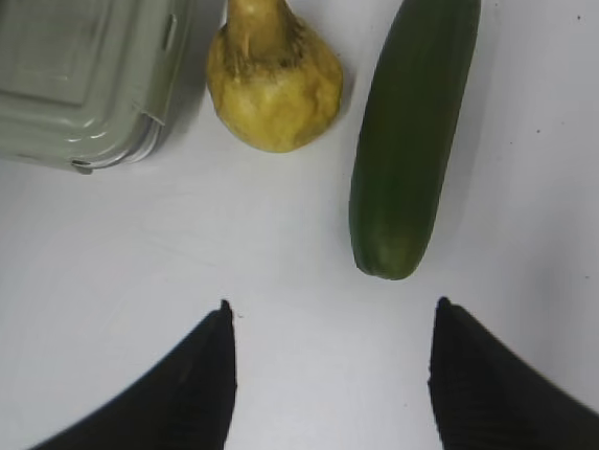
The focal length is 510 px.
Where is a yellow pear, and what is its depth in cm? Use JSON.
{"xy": [275, 77], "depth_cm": 22.9}
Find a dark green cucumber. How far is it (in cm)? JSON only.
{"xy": [414, 99], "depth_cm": 24.9}
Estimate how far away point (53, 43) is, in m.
0.24
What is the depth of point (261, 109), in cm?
23.6
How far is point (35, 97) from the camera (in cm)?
23.7
